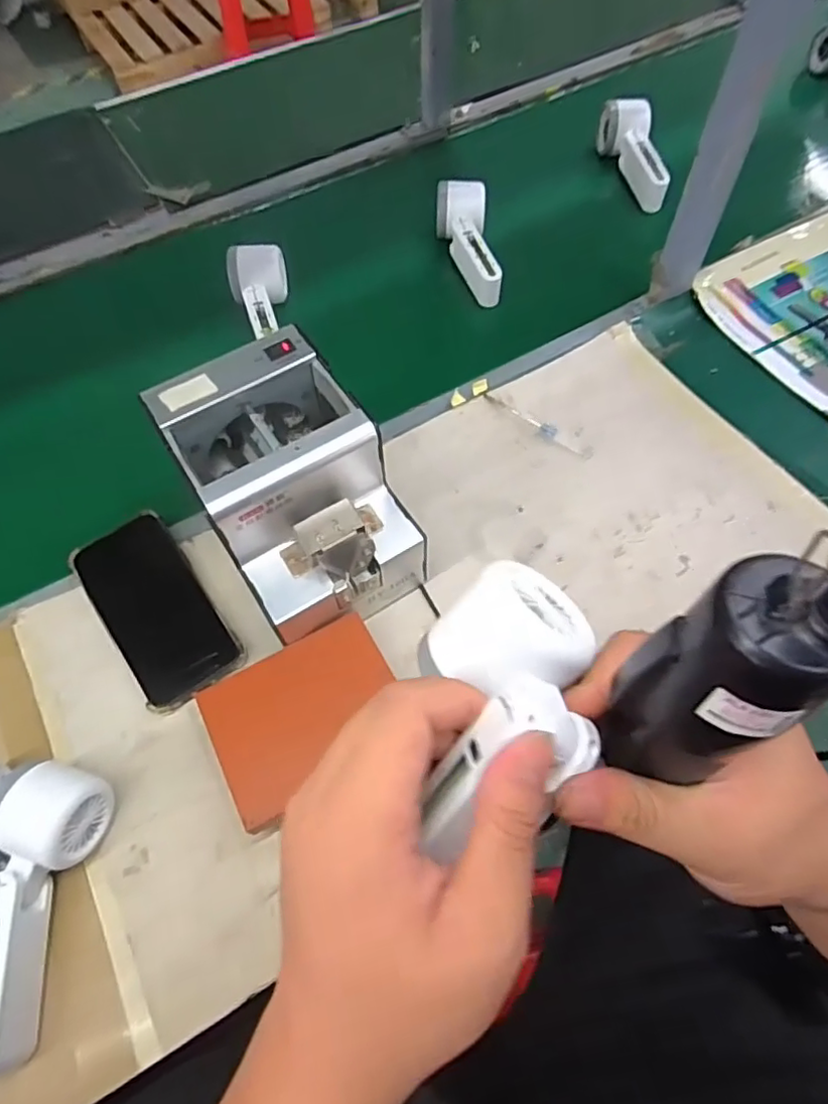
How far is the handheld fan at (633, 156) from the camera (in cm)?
77.3
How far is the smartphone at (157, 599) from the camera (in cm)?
48.5
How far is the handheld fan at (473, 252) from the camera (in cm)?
69.5
